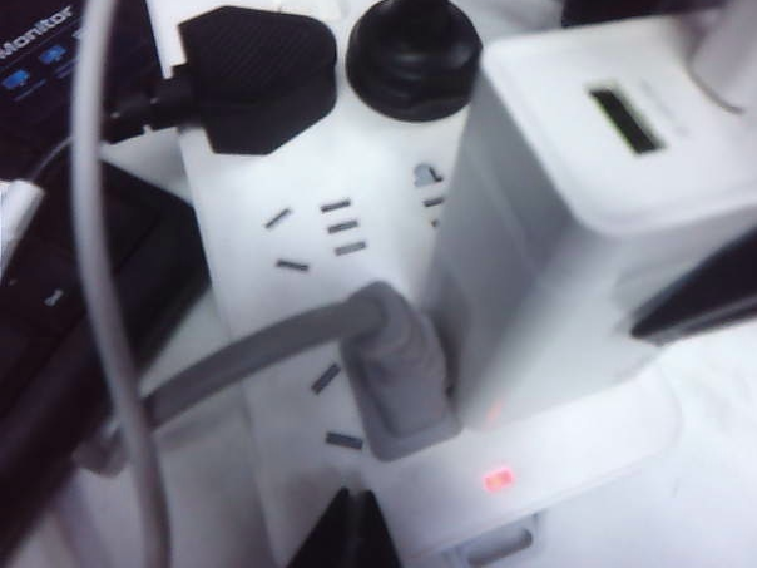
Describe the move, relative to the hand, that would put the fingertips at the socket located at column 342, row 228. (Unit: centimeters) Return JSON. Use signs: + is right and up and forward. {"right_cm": -0.8, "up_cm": 2.0, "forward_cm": 6.3}
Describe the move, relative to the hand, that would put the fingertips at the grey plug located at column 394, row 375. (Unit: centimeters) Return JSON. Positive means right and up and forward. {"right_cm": 0.6, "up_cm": 1.8, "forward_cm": 0.9}
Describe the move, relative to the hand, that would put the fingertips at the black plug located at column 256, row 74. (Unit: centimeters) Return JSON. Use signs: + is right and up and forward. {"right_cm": -2.9, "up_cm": 5.4, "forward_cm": 7.7}
